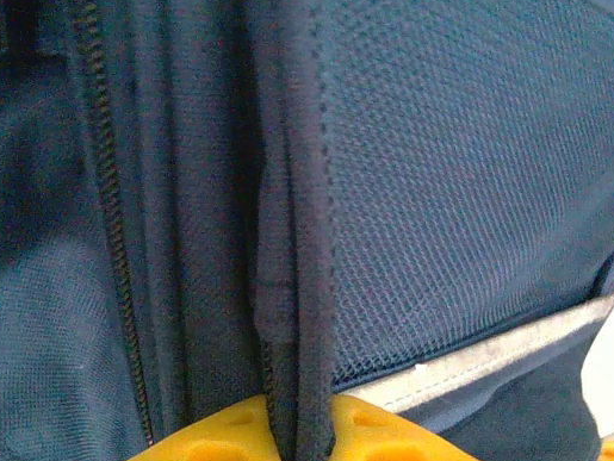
Estimate depth: the spot at pixel (353, 185). Measure in centimetres. Round it. 9 cm
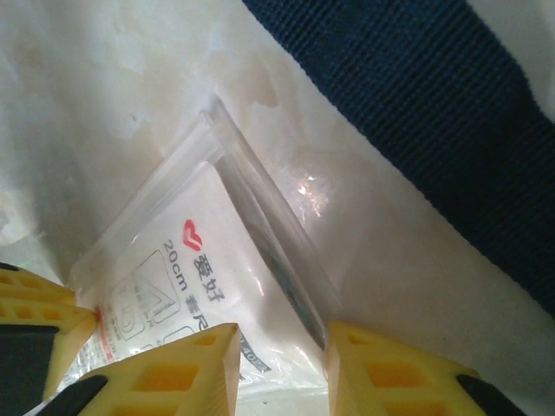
Estimate depth: the spot at pixel (37, 81). Measure in centimetres. Round it. 14 cm
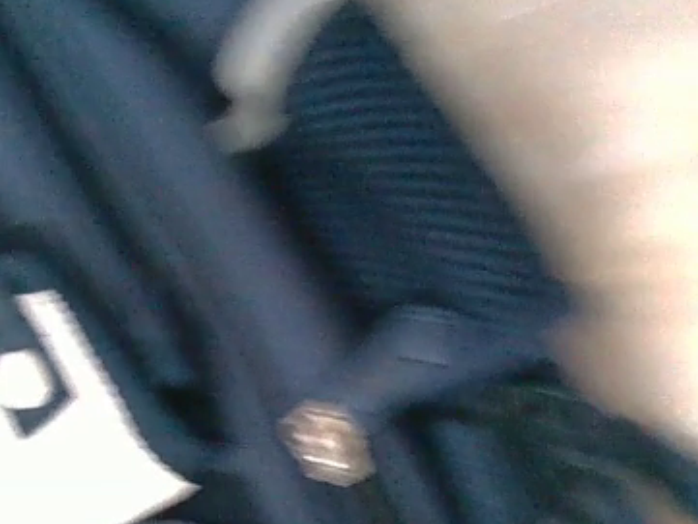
Estimate depth: the spot at pixel (689, 109). Measure in centimetres. Round it. 17 cm
